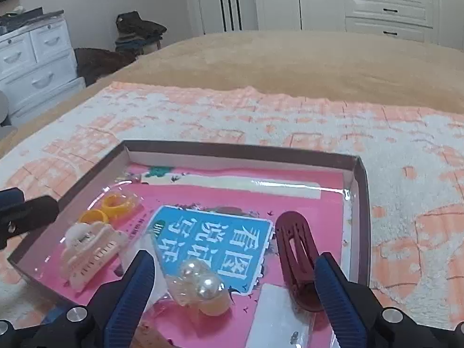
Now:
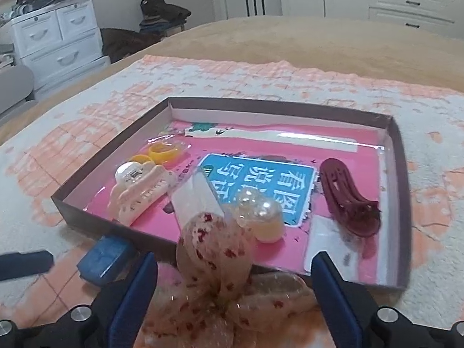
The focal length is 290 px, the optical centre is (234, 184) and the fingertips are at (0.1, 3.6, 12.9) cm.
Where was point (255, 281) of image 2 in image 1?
out of view
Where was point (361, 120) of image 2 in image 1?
[325, 162]
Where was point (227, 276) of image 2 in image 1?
out of view
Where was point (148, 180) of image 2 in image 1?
[97, 243]
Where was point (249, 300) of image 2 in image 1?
out of view
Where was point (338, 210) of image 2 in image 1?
[291, 276]
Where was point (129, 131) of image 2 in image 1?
[86, 179]
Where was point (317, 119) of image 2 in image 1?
[278, 162]
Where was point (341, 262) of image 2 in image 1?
[289, 340]
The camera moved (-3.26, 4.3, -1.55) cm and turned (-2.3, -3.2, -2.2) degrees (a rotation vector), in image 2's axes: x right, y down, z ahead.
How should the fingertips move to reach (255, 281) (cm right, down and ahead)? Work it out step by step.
Same point in image 1: out of view, so can't triangulate
Depth ≈ 15.3 cm
Right of the camera ≈ 1.2 cm
Down from the camera ≈ 5.3 cm
Offset = (right, down, depth) − fingertips = (1.2, 5.3, 15.3) − (0.1, 3.6, 12.9) = (1.1, 1.7, 2.4) cm
Would the fingertips close on that exact spot? no
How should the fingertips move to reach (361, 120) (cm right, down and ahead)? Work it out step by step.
Same point in image 1: (325, 162)
Lens distortion: too large to triangulate
Depth ≈ 30.9 cm
Right of the camera ≈ 14.8 cm
Down from the camera ≈ -7.4 cm
Offset = (right, down, depth) − fingertips = (14.8, -7.4, 30.9) − (0.1, 3.6, 12.9) = (14.7, -11.0, 18.0) cm
Would the fingertips close on that exact spot? no
